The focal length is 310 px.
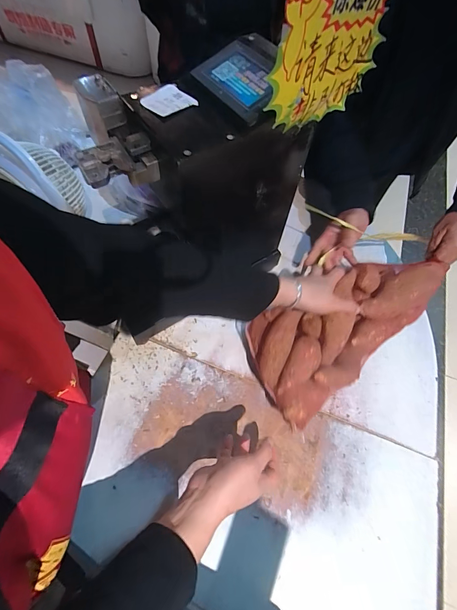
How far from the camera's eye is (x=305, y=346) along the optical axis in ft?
1.720

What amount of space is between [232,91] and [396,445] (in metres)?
0.627

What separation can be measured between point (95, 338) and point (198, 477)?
719 mm

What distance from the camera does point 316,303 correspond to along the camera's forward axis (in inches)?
18.89

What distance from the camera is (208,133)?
356 millimetres

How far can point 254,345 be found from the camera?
1.886 feet

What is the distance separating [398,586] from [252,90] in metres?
0.719

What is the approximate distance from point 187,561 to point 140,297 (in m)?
0.258

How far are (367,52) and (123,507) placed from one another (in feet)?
2.374

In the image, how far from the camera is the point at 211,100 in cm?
38.2

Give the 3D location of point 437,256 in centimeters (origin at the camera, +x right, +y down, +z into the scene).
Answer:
(40.1, -9.6, 58.8)

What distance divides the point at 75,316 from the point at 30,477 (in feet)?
0.475

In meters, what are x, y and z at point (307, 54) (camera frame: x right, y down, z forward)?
(0.083, -0.261, 0.298)

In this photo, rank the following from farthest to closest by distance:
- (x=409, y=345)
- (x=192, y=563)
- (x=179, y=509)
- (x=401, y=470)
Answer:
1. (x=409, y=345)
2. (x=401, y=470)
3. (x=179, y=509)
4. (x=192, y=563)

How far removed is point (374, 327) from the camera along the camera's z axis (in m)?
0.508

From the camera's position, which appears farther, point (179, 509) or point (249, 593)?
point (249, 593)

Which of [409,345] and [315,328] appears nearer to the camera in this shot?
[315,328]

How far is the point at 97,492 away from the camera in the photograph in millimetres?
523

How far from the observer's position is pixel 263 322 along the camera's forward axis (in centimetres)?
57.8

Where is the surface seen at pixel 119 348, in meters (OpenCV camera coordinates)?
(-0.218, 0.083, 0.631)

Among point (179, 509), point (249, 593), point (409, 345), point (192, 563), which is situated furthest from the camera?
point (409, 345)

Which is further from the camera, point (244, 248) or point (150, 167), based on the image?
point (244, 248)

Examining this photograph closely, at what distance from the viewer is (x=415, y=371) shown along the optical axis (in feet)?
2.080
